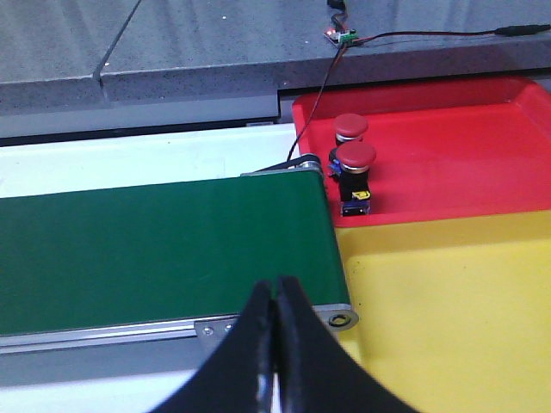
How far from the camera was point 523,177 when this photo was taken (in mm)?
477

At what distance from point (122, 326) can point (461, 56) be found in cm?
48.9

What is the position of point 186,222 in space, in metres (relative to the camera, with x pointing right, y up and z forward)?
(-0.074, -0.022, 0.365)

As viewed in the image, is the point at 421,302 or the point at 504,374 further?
the point at 421,302

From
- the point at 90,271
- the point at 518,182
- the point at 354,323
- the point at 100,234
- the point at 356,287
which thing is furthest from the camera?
the point at 518,182

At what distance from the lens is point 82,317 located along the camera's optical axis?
302mm

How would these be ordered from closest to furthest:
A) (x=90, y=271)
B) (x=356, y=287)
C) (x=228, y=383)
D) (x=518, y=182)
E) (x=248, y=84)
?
(x=228, y=383) → (x=90, y=271) → (x=356, y=287) → (x=518, y=182) → (x=248, y=84)

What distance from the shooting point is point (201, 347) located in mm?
349

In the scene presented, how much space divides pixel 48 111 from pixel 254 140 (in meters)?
0.276

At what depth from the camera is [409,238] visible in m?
0.403

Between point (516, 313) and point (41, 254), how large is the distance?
0.393 metres

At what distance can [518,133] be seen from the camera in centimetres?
53.7

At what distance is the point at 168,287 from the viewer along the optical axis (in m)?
0.316

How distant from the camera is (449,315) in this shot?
35.7cm

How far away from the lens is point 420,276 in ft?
1.273

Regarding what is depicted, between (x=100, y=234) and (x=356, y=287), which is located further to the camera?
(x=356, y=287)

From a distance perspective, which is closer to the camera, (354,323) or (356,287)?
(354,323)

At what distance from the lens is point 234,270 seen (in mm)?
324

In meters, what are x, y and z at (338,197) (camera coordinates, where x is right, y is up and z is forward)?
(0.074, -0.001, 0.473)

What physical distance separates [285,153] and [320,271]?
0.835 feet

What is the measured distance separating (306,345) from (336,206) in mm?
389

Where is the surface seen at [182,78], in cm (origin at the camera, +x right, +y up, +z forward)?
(-11.3, 14.8, 53.4)

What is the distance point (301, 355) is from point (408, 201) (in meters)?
0.411
